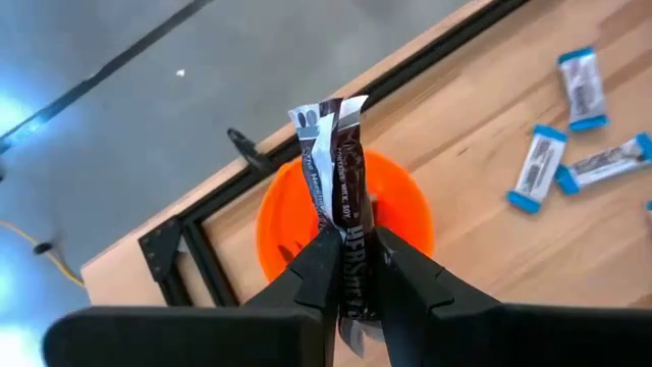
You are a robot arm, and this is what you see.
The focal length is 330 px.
Q1. Still short of the round orange plastic cup @ (286, 224) after the jaws advance 0.4 meters straight ahead? (Y/N)
A1. N

Q2. How far must the arm move sideways so the gripper is aligned with the round orange plastic cup @ (286, 224)? A rough figure will do.
A2. Left: 0.05 meters

